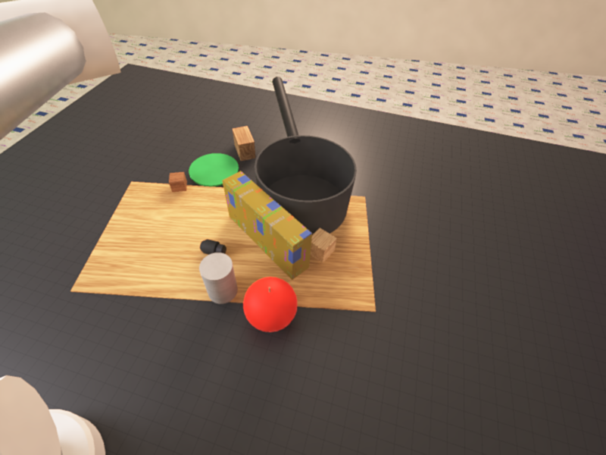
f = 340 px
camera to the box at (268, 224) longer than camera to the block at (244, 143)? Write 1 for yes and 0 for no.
0
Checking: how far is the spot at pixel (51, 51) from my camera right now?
approximately 35.3 centimetres
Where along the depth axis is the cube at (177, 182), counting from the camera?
approximately 63.0 centimetres
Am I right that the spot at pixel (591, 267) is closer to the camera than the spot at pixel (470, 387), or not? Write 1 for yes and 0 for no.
0
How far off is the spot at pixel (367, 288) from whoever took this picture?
approximately 52.9 centimetres
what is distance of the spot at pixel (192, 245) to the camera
approximately 56.9 centimetres
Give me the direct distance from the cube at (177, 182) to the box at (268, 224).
approximately 24.3 centimetres
